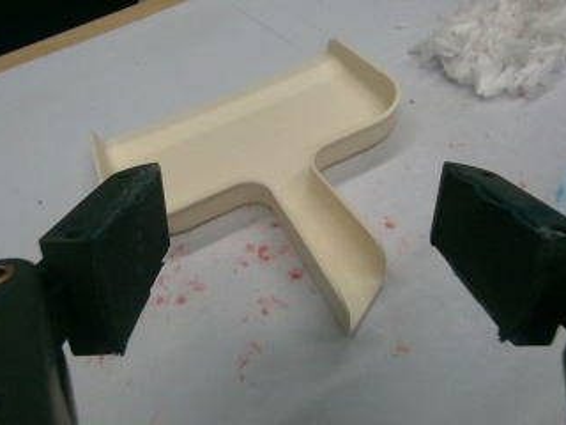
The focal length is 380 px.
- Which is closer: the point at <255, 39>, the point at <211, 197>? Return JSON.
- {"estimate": "point at <211, 197>"}
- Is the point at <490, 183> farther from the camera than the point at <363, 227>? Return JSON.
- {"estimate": false}
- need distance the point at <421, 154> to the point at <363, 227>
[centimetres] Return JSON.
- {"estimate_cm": 6.1}
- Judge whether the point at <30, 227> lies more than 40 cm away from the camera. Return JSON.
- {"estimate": false}
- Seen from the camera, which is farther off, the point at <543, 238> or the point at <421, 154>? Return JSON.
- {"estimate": "point at <421, 154>"}
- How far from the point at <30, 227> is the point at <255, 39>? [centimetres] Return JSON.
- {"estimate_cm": 21.7}
